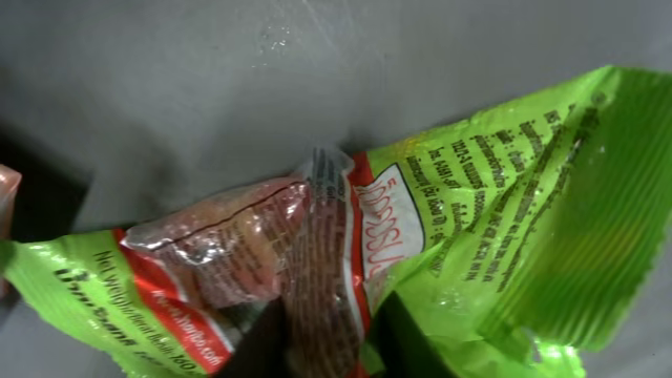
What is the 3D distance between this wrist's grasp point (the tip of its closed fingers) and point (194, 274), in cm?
4.0

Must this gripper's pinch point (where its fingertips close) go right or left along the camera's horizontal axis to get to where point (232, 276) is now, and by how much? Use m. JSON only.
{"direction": "left", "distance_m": 0.028}

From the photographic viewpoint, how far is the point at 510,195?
0.332 ft

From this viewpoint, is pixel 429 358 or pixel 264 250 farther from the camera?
pixel 264 250

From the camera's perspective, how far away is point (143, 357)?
3.89 inches

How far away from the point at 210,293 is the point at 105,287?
2.7 cm

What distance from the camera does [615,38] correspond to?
0.105 meters

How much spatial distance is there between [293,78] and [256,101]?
0.041ft

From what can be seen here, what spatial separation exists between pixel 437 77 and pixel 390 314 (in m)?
0.069

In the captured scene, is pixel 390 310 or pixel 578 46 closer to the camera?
pixel 390 310

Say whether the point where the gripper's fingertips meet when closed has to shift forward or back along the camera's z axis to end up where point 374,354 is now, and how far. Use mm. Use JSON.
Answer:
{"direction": "back", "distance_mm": 19}

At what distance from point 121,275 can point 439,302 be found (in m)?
0.090

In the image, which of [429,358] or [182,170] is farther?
[182,170]

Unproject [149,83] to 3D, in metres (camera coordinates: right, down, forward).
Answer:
(-0.051, -0.029, 0.092)

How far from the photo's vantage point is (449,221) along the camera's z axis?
9.6cm

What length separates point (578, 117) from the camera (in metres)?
0.103

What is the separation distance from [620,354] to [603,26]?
125 mm

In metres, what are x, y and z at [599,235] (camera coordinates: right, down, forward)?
(0.084, 0.015, 0.108)

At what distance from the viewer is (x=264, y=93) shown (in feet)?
0.318

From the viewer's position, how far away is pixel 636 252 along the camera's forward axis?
0.104m

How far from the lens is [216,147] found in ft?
0.327

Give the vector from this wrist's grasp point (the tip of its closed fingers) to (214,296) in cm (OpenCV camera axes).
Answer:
(-3.4, -0.3, 0.2)

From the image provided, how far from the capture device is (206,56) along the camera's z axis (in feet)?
0.304

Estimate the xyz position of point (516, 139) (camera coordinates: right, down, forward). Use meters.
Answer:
(0.053, -0.015, 0.100)

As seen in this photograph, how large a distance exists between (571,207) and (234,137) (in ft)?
0.353
